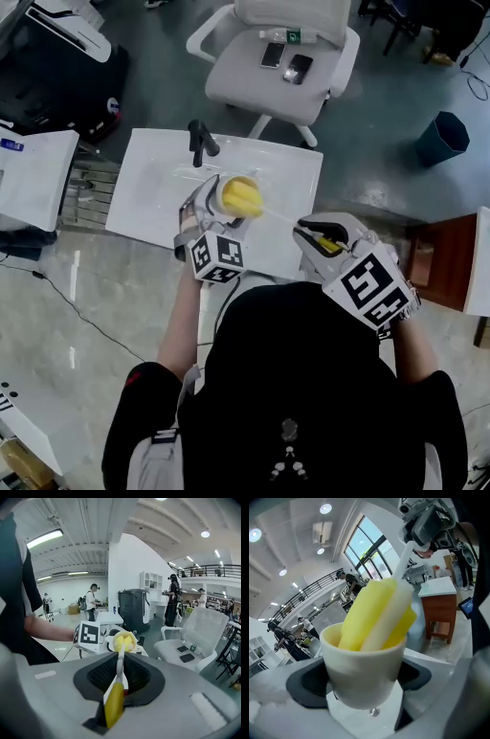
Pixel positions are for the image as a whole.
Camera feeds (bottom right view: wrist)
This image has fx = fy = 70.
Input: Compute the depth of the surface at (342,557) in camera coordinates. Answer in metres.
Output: 4.189 metres
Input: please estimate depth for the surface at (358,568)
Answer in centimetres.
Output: 459.3 centimetres
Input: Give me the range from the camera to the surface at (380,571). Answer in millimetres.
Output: 3923 millimetres
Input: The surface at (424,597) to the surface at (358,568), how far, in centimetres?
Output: 538.2 centimetres
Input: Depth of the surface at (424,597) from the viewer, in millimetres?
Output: 694 millimetres
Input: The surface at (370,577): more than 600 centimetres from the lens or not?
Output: No
